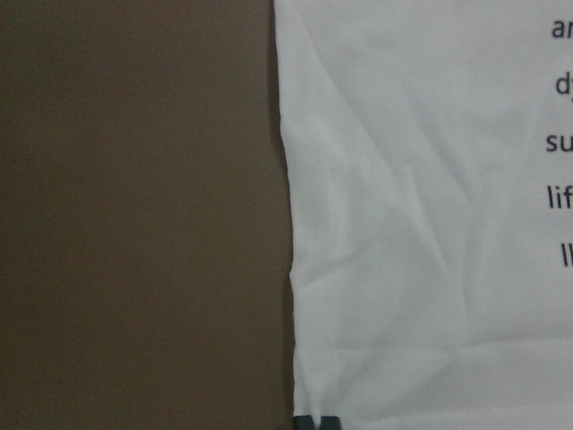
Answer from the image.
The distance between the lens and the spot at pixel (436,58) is 161 mm.
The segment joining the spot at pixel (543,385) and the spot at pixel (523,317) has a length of 28 mm.
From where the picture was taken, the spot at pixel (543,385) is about 162 mm away.
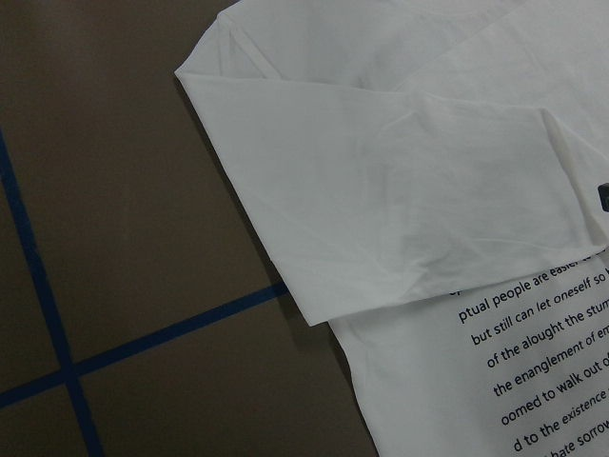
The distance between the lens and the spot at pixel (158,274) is 340 mm.
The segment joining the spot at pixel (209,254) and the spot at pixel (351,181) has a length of 135 mm.
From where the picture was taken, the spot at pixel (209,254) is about 350 mm away.
